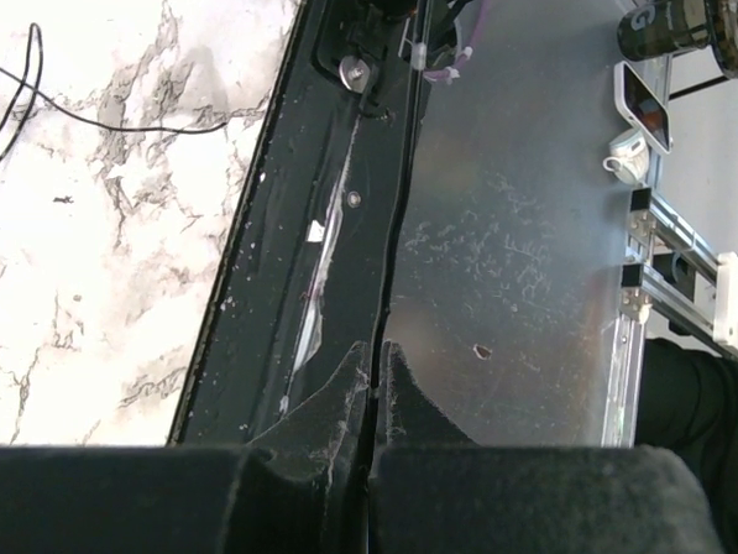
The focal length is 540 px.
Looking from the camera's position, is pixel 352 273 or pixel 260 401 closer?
pixel 260 401

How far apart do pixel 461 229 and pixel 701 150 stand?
2.253m

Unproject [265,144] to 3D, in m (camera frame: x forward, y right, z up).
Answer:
(0.378, -0.071, 0.092)

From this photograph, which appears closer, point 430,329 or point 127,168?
point 127,168

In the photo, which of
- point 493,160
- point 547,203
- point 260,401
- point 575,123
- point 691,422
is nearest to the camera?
point 260,401

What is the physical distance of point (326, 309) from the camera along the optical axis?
398mm

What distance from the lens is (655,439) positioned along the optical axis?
90.0cm

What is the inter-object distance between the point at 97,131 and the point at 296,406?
0.210 metres

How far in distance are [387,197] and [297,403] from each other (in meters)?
0.179

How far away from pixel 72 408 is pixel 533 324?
427mm

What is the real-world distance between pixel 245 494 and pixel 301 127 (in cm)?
38.4

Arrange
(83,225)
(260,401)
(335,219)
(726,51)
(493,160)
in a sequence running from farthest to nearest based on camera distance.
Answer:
1. (726,51)
2. (493,160)
3. (335,219)
4. (260,401)
5. (83,225)

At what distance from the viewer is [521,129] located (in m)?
0.564

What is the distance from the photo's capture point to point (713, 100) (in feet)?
7.396

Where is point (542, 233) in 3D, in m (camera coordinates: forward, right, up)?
(0.580, 0.191, 0.048)

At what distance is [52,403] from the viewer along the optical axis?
291 millimetres

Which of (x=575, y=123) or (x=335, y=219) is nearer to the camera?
(x=335, y=219)

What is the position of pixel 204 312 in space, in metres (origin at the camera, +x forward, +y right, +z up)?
(0.344, -0.103, -0.022)

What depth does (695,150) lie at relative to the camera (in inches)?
88.12

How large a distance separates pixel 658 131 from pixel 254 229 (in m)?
0.639

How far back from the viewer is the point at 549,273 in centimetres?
58.3

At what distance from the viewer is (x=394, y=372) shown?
114 millimetres

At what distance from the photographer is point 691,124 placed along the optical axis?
89.96 inches
